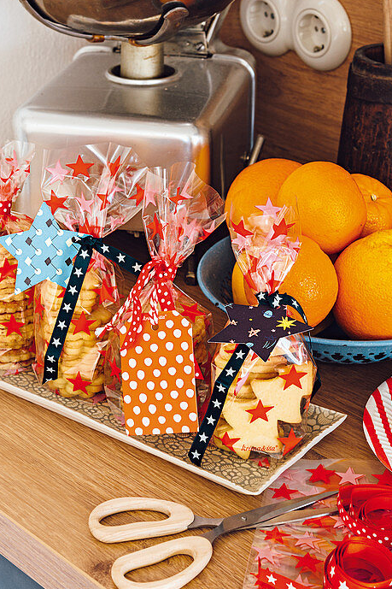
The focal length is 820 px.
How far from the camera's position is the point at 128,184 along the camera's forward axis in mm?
703

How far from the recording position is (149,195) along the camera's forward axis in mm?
653

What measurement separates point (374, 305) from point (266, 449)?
0.17 m

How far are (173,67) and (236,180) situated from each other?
8.5 inches

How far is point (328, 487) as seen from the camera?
0.62m

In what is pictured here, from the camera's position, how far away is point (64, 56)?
123 centimetres

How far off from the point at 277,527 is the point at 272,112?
2.40ft

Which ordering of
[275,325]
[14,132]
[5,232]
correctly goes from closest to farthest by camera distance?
[275,325]
[5,232]
[14,132]

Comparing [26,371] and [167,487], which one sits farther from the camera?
[26,371]

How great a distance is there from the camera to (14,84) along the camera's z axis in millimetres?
1176

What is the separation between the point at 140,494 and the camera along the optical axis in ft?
2.03

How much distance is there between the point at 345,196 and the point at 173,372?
25cm

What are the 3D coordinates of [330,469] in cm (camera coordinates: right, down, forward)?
(11, 14, 64)

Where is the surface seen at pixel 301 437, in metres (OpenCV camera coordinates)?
(0.08, 0.11, 0.65)

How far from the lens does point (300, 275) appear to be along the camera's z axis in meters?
0.69

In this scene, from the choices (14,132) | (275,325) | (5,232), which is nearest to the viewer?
(275,325)

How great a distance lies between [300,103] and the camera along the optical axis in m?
1.13

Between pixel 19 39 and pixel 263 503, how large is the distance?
2.66 feet

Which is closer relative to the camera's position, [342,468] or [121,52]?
[342,468]

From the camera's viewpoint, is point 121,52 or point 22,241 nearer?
point 22,241

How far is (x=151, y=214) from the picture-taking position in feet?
2.14

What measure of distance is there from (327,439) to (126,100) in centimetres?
43

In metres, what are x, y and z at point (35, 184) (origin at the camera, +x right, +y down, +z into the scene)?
(-0.17, -0.12, 0.87)
